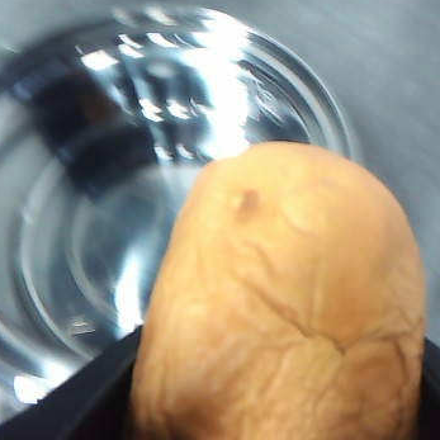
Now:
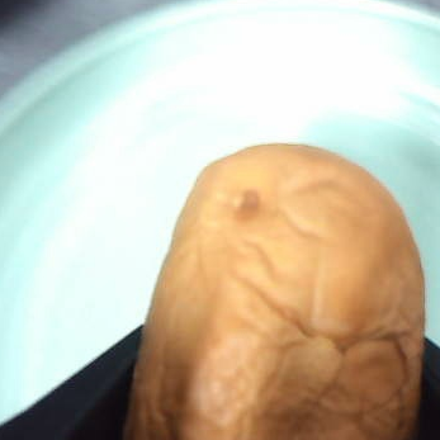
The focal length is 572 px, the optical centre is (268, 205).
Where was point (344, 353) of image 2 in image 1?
moved
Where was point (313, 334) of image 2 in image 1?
moved
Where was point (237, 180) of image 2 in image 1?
moved
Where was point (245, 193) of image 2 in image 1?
moved
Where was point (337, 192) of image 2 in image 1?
moved
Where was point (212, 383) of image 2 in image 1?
moved
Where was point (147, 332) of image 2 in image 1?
on the gripper
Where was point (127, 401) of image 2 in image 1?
on the gripper
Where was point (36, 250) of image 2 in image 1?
out of view
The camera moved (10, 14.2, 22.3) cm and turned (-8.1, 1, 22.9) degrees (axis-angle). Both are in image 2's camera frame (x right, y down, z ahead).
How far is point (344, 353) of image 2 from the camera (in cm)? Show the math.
Match in image 1: it moved, so can't triangulate
Depth by eye ≈ 8.5 cm
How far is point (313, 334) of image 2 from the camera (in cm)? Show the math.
Match in image 1: it moved, so can't triangulate
Depth by eye ≈ 8.5 cm
